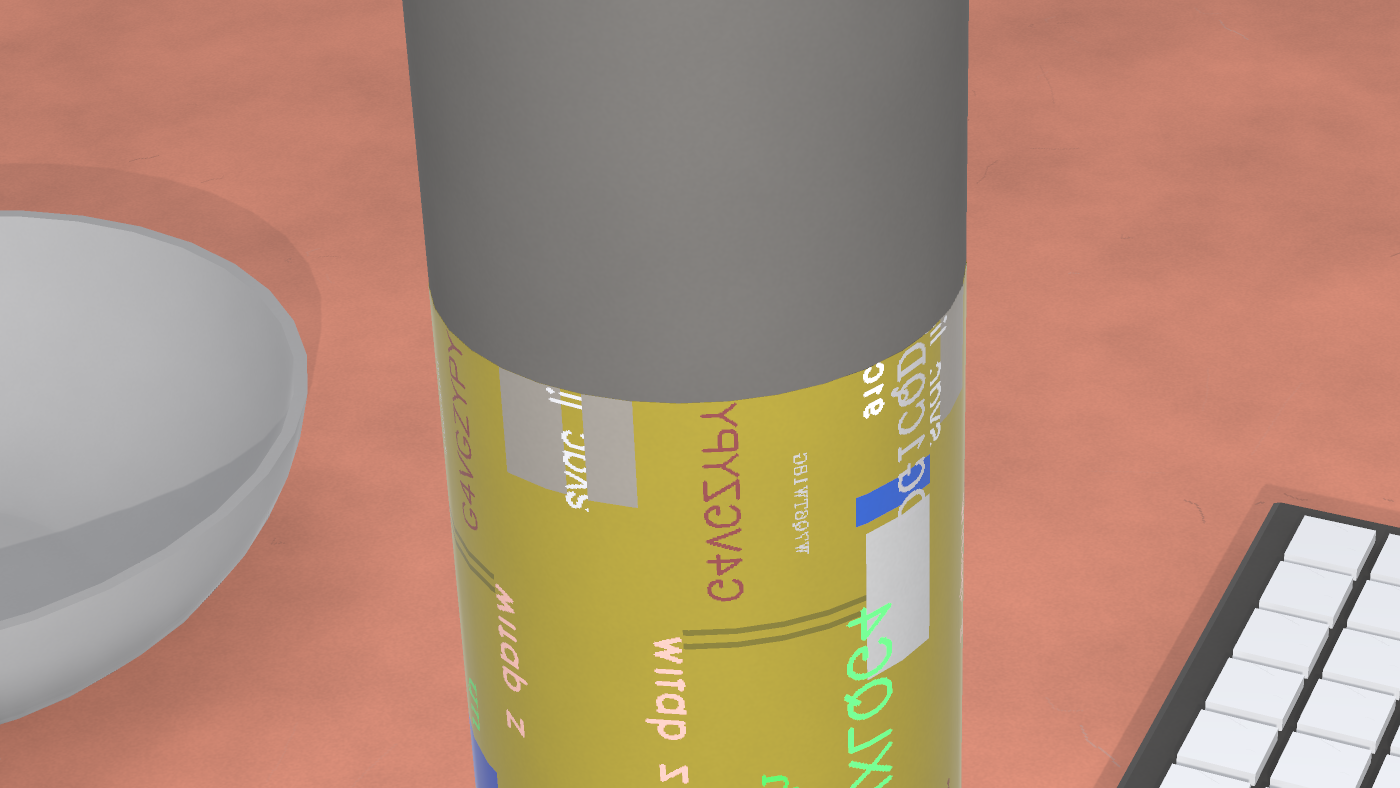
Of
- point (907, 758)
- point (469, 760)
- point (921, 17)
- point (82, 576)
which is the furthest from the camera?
point (82, 576)

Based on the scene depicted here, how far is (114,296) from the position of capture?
0.741m

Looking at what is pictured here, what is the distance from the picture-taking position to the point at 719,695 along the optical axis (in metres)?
0.497

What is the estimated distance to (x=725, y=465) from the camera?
47.4cm

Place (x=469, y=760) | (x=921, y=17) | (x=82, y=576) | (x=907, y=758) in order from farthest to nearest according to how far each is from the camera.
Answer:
(x=82, y=576) → (x=469, y=760) → (x=907, y=758) → (x=921, y=17)

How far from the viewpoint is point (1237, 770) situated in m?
0.607

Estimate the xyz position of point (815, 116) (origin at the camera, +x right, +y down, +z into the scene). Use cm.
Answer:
(1.7, -4.0, 44.8)

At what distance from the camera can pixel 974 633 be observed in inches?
26.66

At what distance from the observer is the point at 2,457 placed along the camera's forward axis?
2.423 ft

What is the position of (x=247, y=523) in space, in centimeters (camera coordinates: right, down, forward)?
(-9.4, 2.7, 64.2)

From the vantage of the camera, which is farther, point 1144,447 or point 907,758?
point 1144,447

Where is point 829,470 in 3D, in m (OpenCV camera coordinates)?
(0.020, 0.012, 0.480)

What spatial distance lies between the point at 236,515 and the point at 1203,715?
201mm

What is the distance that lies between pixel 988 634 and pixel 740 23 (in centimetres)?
26.9

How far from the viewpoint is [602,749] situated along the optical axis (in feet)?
1.666

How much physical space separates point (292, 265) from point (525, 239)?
1.242ft

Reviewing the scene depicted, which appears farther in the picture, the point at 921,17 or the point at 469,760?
the point at 469,760

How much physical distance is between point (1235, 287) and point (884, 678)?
12.69 inches

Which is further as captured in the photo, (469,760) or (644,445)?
(469,760)

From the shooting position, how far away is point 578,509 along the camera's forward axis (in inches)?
19.04

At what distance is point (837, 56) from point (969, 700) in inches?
9.59

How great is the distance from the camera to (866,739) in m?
0.512

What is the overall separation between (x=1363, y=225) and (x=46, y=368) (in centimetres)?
34.9
